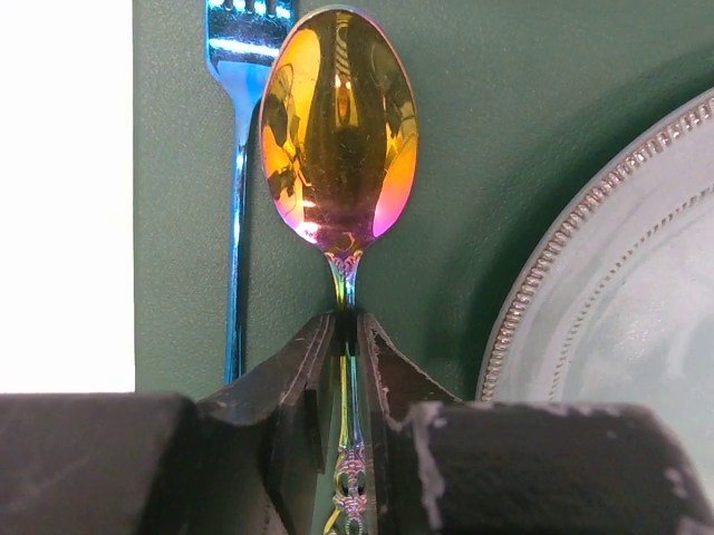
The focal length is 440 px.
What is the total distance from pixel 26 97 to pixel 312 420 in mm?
119

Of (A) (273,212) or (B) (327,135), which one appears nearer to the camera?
(B) (327,135)

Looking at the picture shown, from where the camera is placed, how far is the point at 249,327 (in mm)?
148

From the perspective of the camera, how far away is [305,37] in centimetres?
10.2

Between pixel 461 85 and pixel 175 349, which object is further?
pixel 175 349

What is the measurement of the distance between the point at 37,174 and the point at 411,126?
4.37 inches

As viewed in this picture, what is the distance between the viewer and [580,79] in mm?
124

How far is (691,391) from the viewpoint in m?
0.158

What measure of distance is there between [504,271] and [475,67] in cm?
6.3

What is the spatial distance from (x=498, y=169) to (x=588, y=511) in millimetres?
117

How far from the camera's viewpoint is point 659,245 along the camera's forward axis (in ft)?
0.440

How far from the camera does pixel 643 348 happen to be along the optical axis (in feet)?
0.492

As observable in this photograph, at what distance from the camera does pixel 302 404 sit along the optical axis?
0.083 meters

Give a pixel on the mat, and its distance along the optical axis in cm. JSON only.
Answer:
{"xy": [491, 100], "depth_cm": 12.5}

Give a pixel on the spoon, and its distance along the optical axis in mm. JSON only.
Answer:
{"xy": [340, 127], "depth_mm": 106}

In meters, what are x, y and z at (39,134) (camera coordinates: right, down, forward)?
(-0.093, -0.040, 0.125)

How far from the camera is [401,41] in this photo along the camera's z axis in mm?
119

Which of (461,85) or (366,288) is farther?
(366,288)

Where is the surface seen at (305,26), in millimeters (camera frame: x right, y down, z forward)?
(-13, -58, 102)
